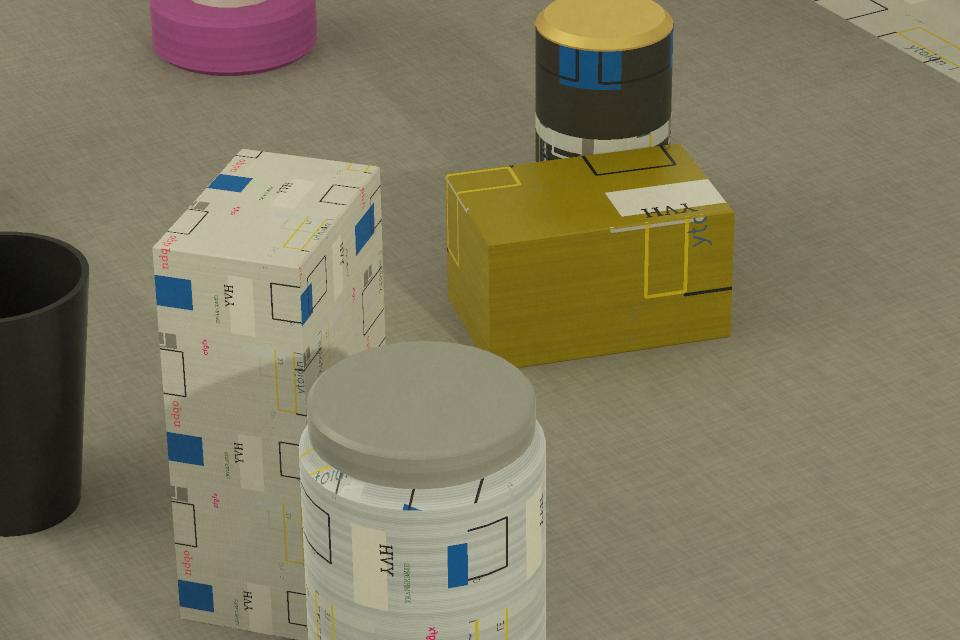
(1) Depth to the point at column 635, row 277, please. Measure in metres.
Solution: about 1.3 m
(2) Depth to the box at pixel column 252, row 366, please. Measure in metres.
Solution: about 1.1 m
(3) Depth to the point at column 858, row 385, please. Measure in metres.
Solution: about 1.3 m
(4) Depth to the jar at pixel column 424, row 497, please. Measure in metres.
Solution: about 1.0 m
